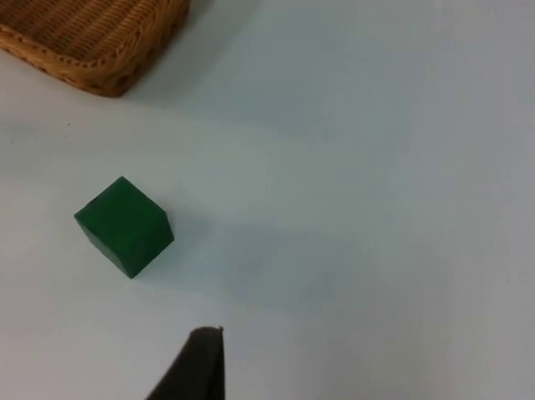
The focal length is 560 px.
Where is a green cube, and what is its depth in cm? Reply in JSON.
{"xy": [124, 226], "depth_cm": 42.0}
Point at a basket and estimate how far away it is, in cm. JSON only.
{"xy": [65, 65], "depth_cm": 47.6}
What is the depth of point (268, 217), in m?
0.474
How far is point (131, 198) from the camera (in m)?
0.432
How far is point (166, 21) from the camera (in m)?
0.522
